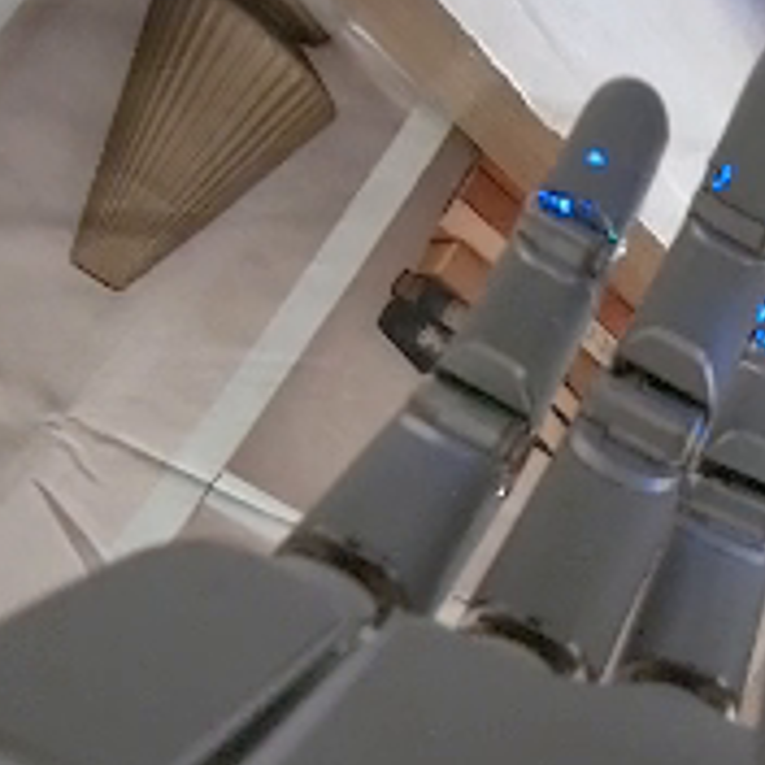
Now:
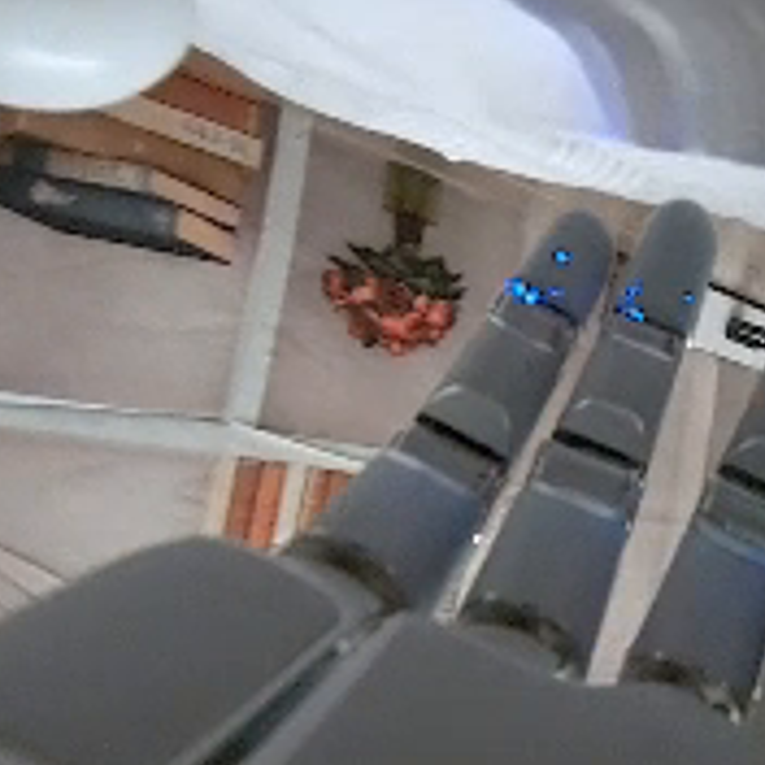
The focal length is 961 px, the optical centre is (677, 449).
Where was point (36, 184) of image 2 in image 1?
[427, 327]
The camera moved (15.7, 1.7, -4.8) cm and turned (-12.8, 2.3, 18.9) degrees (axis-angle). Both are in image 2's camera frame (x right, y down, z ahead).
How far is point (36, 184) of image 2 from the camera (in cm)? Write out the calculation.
In image 1: (427, 327)
Lens distortion: small, but non-square pixels can throw off triangulation
Estimated depth ≈ 48.5 cm
